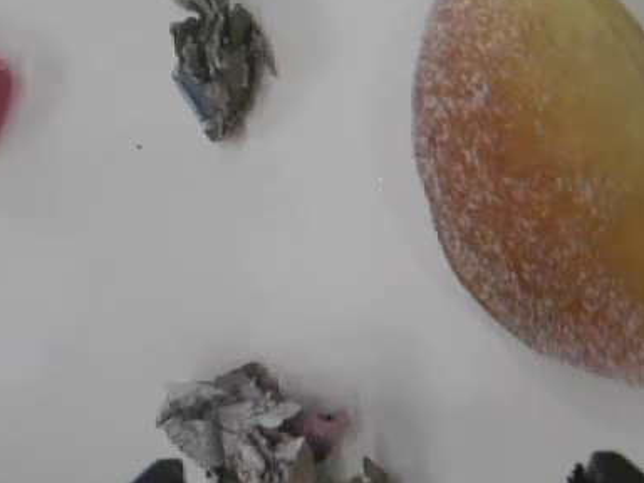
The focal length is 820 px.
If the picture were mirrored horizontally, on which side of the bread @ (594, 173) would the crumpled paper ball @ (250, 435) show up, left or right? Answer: right
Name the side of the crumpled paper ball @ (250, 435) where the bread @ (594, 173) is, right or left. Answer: right
